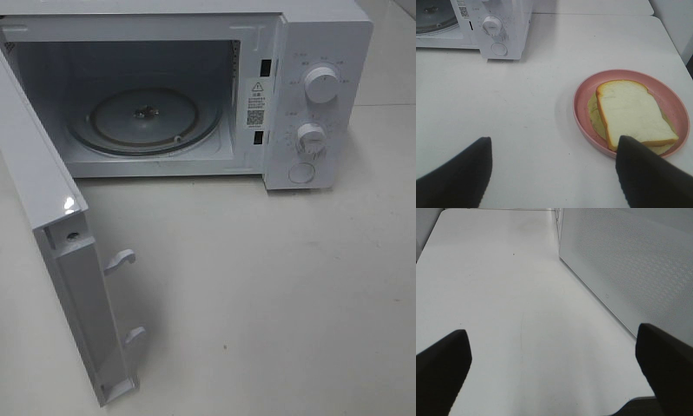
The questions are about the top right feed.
**Question:** Where is the sandwich seen at (630,113) left-right relative to the gripper fingers, and how far?
(A) left by 14 centimetres (B) right by 14 centimetres
**Answer:** B

**Question:** From the tips of the fingers, how far is it to the round pink plate seen at (582,97)?
(A) 24 centimetres (B) 33 centimetres
**Answer:** B

**Question:** What forward advance puts the fingertips level with the sandwich seen at (630,113)?
(A) 11 centimetres (B) 5 centimetres (C) 51 centimetres (D) 23 centimetres
**Answer:** D

